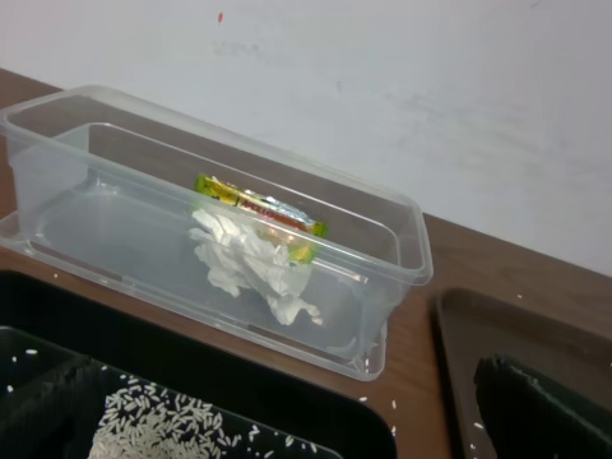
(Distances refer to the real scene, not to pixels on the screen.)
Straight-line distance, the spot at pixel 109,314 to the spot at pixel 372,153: 44.1 centimeters.
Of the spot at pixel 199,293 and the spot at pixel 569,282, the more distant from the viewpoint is the spot at pixel 569,282.
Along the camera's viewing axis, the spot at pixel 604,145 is 56.2 centimeters out.
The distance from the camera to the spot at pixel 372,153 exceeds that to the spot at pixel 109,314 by 35.0 centimeters.
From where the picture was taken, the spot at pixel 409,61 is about 53.2 centimeters away.
